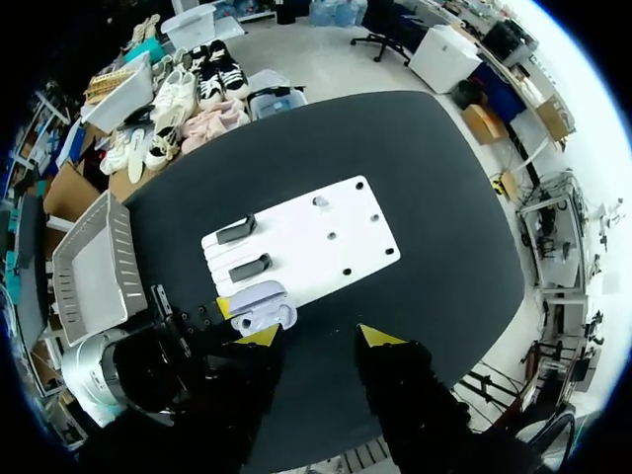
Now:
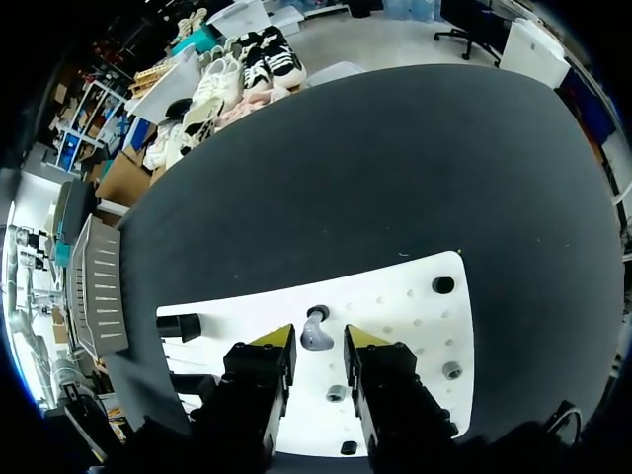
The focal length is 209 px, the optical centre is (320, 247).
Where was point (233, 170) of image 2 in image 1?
[253, 152]
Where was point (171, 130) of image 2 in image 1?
[131, 135]
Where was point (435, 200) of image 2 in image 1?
[350, 160]
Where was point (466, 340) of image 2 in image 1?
[376, 206]
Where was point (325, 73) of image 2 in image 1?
[254, 80]
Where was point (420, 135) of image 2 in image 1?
[342, 135]
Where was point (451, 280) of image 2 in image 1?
[361, 183]
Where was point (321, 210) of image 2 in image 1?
[305, 167]
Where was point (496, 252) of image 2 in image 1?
[379, 176]
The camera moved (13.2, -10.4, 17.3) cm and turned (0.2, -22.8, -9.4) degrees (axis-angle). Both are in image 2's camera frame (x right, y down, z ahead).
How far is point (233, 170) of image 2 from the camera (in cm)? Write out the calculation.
Same point in image 1: (253, 152)
Lens distortion: too large to triangulate
Depth by eye ≈ 18.2 cm
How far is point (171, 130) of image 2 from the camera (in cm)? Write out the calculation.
Same point in image 1: (131, 135)
Lens distortion: too large to triangulate
Depth by eye ≈ 55.0 cm
